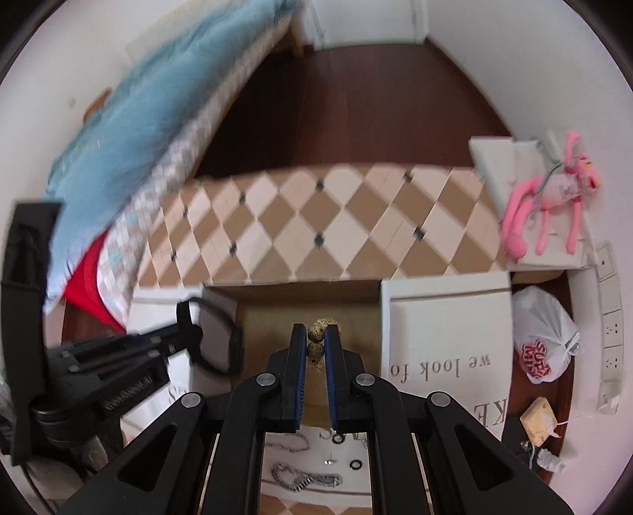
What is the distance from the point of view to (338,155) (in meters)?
0.930

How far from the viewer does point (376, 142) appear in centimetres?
91.2

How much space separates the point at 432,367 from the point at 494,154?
26.88 inches

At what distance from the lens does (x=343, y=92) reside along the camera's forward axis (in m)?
1.096

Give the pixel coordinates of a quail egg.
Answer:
(318, 333)

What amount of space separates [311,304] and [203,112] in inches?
25.02

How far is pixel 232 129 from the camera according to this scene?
1.196 meters

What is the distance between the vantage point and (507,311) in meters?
0.210

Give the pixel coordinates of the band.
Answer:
(221, 337)

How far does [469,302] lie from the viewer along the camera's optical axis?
0.748ft

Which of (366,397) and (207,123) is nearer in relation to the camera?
(366,397)

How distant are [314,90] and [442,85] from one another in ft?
2.535

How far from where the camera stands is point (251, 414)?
6.0 centimetres

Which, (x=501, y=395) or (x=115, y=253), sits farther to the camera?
(x=115, y=253)

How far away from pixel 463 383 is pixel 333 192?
0.927 ft

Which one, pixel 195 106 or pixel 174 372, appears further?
pixel 195 106

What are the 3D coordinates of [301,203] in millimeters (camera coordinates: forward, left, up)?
(323, 17, 90)

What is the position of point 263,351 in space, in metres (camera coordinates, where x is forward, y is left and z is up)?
(0.265, 0.059, -0.094)

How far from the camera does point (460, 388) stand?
7.88 inches
